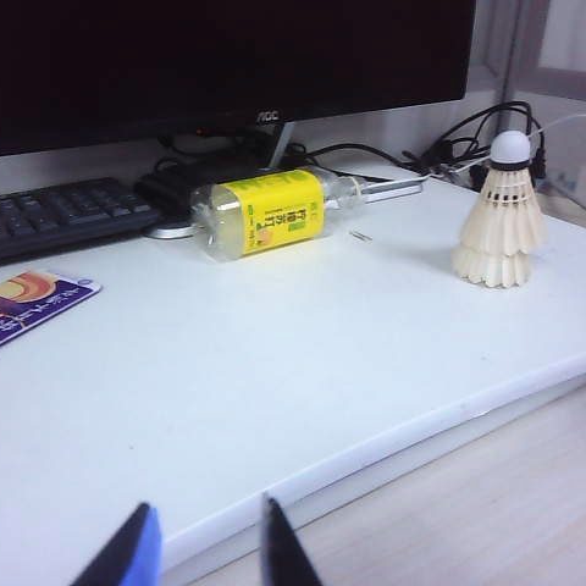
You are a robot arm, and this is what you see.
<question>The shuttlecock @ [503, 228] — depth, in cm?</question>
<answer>The depth of the shuttlecock @ [503, 228] is 41.9 cm.</answer>
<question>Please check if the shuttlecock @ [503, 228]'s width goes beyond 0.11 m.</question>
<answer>No</answer>
